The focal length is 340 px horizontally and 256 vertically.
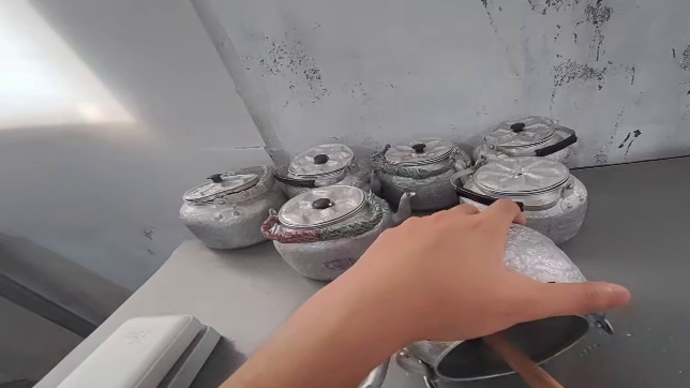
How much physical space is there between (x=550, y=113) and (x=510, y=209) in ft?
1.336

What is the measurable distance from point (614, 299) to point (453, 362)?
0.546 ft

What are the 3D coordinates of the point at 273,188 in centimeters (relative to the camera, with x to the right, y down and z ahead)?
(-9.9, -0.9, 53.3)

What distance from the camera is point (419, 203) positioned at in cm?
47.0

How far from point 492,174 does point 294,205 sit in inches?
9.29

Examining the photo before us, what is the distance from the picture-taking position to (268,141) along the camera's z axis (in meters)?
0.629

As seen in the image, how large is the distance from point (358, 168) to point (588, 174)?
0.363m

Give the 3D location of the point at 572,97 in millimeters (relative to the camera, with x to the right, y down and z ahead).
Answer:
(355, -205, 477)

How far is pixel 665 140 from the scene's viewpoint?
488 millimetres

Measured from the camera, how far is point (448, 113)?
0.532 meters

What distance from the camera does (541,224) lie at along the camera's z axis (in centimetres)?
31.0

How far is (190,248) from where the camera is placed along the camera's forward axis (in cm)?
56.6

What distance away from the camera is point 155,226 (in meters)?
0.853

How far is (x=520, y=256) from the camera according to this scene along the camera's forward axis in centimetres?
18.7

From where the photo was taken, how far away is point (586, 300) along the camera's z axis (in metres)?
0.141

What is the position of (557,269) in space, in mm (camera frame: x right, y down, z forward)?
(129, 61, 182)
